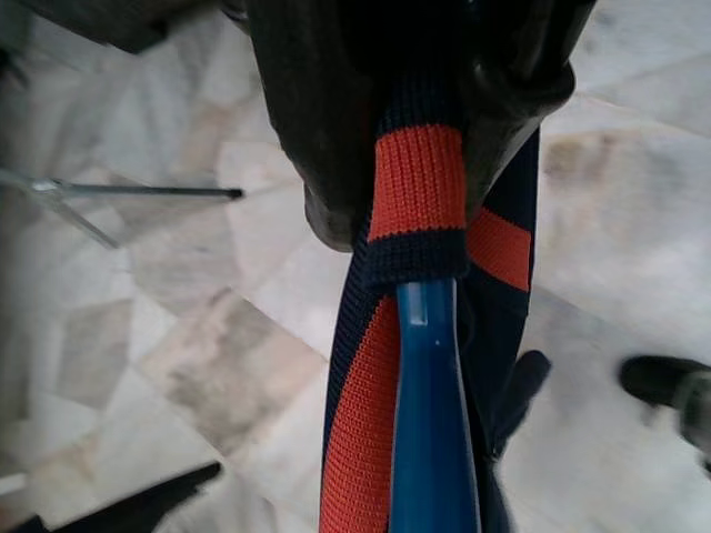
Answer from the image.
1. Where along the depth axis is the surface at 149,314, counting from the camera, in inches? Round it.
41 inches
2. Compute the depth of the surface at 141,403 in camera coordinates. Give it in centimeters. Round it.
102 centimeters
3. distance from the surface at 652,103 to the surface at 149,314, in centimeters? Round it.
108 centimeters
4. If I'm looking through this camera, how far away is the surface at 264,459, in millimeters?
877 millimeters
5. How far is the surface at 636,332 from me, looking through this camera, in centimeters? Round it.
64 centimeters
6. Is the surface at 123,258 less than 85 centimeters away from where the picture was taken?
nope
